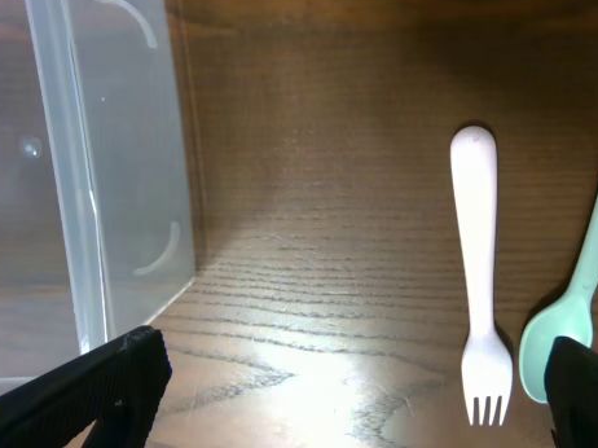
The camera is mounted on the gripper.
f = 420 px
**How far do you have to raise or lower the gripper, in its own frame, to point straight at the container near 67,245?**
0.043 metres down

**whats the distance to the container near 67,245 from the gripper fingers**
Approx. 0.213 metres

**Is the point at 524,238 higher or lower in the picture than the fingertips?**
Higher

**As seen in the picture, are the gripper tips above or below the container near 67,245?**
Below

